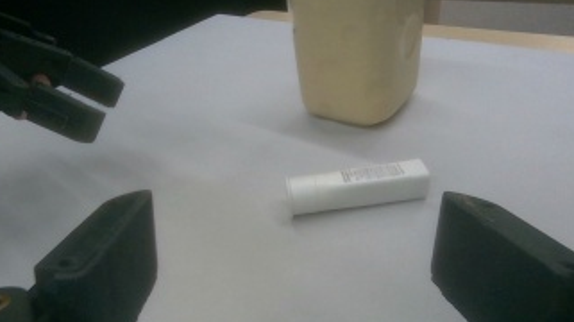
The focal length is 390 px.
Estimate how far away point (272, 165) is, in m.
0.304
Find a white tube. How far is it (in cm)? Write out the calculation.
Position in the image: (394, 181)
Edge pixels: (290, 197), (428, 177)
Apparent span = √((428 - 290)² + (197 - 177)²) = 139 px
Actual span ≈ 8.6 cm
Depth = focal length × actual span / apparent span = 390 × 8.6 / 139 = 24.1 cm
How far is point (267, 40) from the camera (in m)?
0.530
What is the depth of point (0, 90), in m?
0.212
